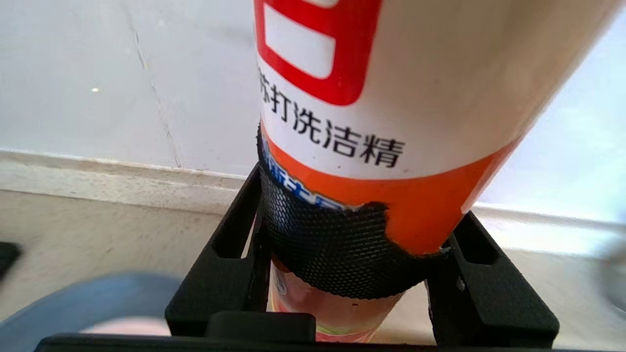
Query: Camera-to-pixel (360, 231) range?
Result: Measured from the camera, pixel (360, 231) is 2.9 inches away.
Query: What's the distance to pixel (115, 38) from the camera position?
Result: Looking through the camera, pixel (115, 38) is about 7.8 inches away.
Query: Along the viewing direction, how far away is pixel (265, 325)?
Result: Pixel (265, 325) appears at a camera distance of 2.5 inches.
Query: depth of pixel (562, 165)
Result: Looking through the camera, pixel (562, 165) is about 9.9 inches away.
